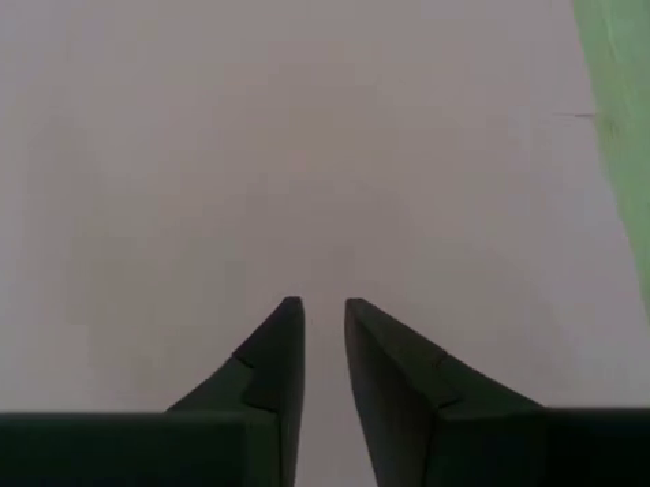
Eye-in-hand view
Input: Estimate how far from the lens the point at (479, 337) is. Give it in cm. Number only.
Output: 12.7
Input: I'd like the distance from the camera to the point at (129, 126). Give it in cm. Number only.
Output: 12.7
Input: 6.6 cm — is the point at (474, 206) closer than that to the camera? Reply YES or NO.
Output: NO
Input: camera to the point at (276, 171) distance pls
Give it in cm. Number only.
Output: 12.8
